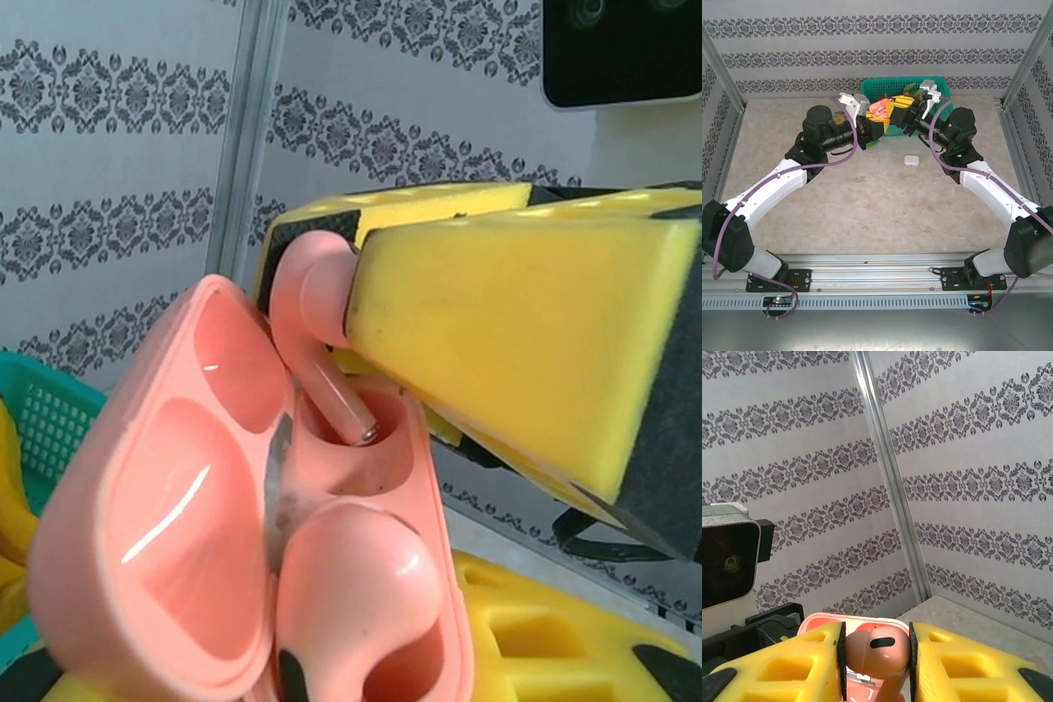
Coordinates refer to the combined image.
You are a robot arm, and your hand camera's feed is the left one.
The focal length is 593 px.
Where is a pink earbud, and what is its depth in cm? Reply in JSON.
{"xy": [312, 292], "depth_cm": 7.7}
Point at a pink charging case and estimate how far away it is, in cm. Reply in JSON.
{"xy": [204, 525], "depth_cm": 5.8}
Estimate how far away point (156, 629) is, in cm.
4.7
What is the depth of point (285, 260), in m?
0.08
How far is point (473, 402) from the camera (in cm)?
7.1
